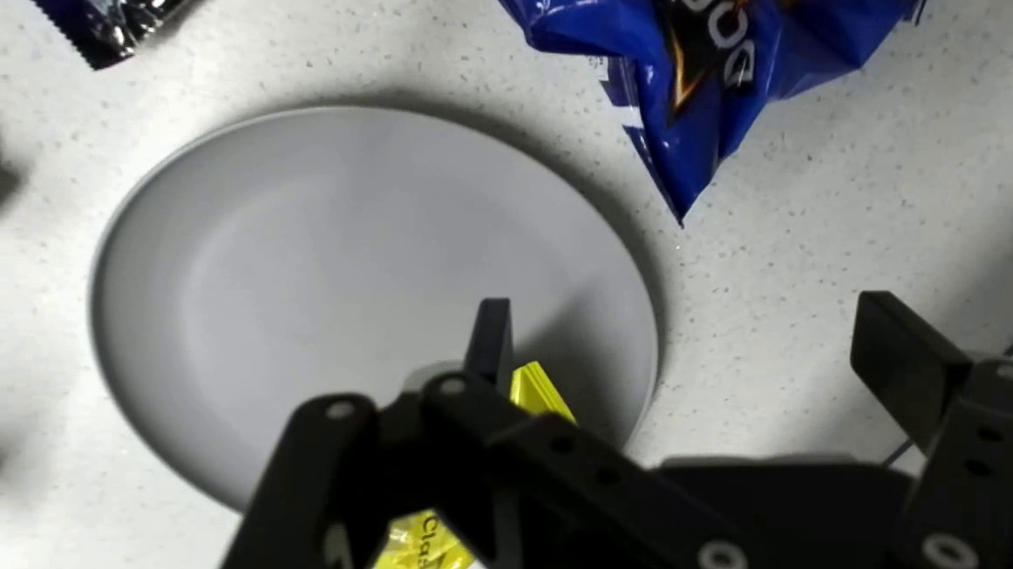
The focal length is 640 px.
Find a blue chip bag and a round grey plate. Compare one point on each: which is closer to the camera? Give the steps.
Blue chip bag: at (726, 23), depth ~ 21.6 cm
Round grey plate: at (316, 240), depth ~ 28.9 cm
Compare the depths: 21.6 < 28.9
Closer to the camera: blue chip bag
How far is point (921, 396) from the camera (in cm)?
12.8
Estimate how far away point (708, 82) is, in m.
0.221
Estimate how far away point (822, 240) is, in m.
0.307
